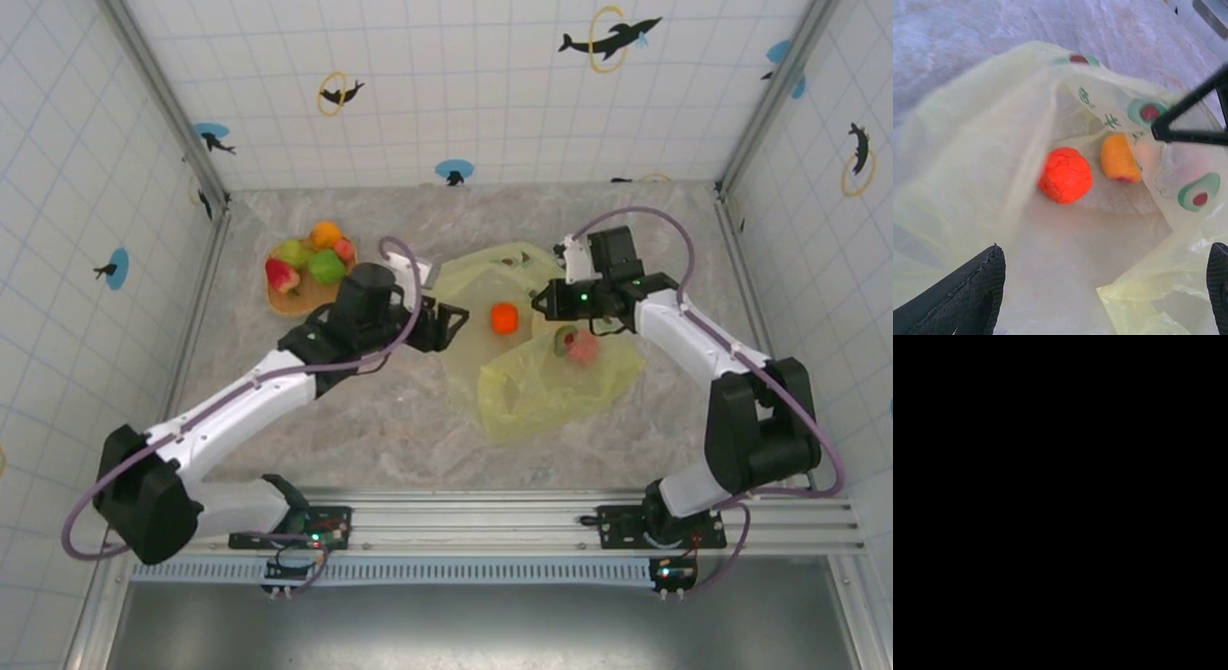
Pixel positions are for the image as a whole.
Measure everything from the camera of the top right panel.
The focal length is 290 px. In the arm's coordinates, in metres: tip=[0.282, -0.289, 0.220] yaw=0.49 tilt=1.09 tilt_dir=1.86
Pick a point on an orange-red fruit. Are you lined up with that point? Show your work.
Orange-red fruit: pixel (1065, 174)
Spot straight below the gripper: (1024, 314)
Gap right in the picture ≈ 0.019 m
Gap up in the picture ≈ 0.126 m
Picture right, in the arm's axes = (cos(yaw), sin(yaw)) = (cos(0.49), sin(0.49)) = (0.882, 0.471)
Picture up, in the arm's axes = (-sin(yaw), cos(yaw)) = (-0.471, 0.882)
Move = gap right × picture right + gap up × picture up = 0.019 × (0.882, 0.471) + 0.126 × (-0.471, 0.882) = (-0.043, 0.120) m
New position = tip + move = (0.282, -0.289) + (-0.043, 0.120) = (0.239, -0.169) m
Distance to move = √((-0.043)² + 0.120²) = 0.127 m
Lined up (within 0.02 m)? 0.127 ≥ 0.02, so no
